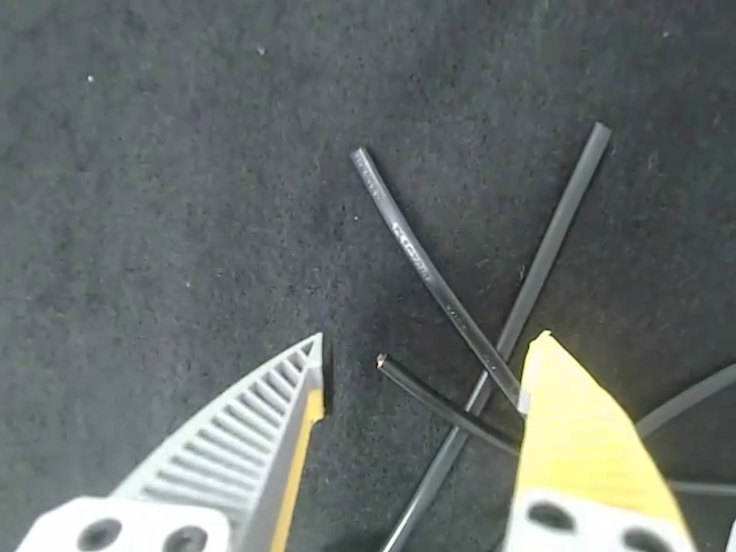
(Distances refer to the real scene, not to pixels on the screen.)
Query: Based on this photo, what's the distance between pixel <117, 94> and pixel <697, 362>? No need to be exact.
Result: 17 centimetres.
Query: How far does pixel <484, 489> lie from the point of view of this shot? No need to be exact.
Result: 15 centimetres.
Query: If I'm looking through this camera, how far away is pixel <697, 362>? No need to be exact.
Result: 14 centimetres.
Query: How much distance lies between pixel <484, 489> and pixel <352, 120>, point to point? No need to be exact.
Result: 11 centimetres.
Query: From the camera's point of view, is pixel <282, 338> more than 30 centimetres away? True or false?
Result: False.
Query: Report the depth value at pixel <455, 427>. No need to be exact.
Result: 14 centimetres.
